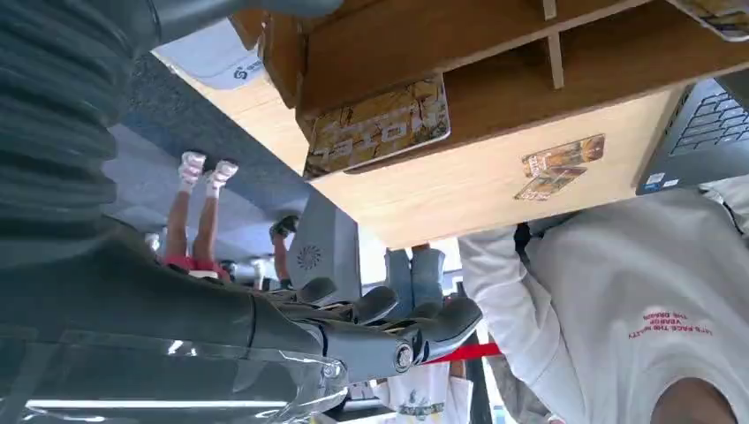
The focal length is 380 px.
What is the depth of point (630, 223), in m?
0.666
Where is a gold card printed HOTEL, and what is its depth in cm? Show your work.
Position in the image: (380, 125)
Edge pixels: (308, 151), (447, 104)
Span in pixels = sqrt((447 - 308)^2 + (151 - 104)^2) = 147 px
Actual span ≈ 5.4 cm
Depth = focal length * actual span / span in pixels = 380 * 5.4 / 147 = 14.0 cm
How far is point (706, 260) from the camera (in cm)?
61.4
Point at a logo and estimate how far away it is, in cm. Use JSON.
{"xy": [240, 74], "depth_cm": 26.0}
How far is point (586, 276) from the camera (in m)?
0.668
